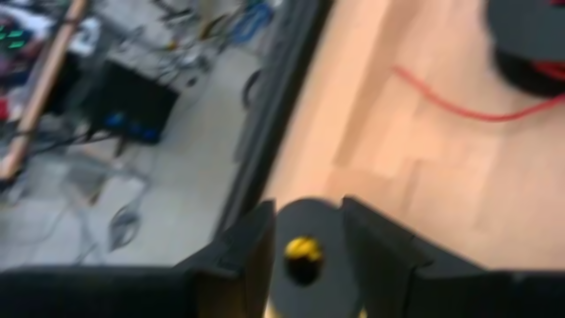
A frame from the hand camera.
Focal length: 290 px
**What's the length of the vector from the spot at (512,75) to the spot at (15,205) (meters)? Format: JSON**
{"estimate_m": 5.94}

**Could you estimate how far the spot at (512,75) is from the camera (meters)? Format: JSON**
{"estimate_m": 0.14}

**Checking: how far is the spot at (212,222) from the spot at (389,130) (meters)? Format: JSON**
{"estimate_m": 1.40}

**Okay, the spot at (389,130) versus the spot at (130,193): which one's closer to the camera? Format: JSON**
{"estimate": "spot at (389,130)"}

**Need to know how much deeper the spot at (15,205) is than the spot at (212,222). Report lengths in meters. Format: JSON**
{"estimate_m": 2.82}

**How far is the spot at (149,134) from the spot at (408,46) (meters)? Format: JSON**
{"estimate_m": 2.21}

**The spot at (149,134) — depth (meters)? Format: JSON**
{"estimate_m": 2.11}

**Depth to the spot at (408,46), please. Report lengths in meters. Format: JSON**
{"estimate_m": 0.18}

